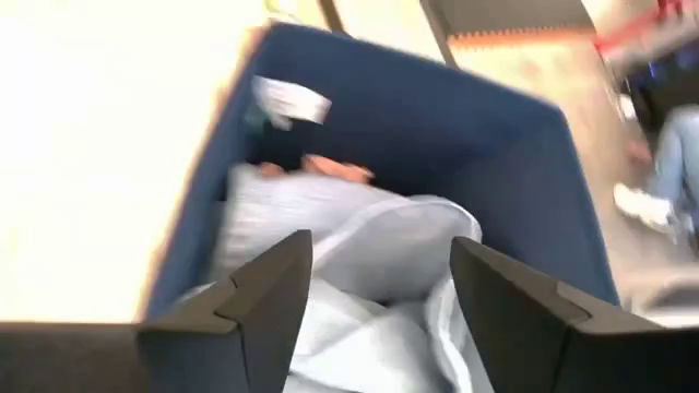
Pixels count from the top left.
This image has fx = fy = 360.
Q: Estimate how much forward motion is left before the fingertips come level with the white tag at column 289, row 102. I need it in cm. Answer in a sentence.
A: Depth-wise, along the approach, the white tag at column 289, row 102 lies in front of the fingers by 16.4 cm.
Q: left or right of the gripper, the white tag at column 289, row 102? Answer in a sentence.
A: From the hand's current position, the white tag at column 289, row 102 is to the left.
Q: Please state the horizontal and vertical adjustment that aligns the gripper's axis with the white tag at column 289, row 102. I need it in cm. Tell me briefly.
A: Move the gripper 5.1 cm left and 3.0 cm up.
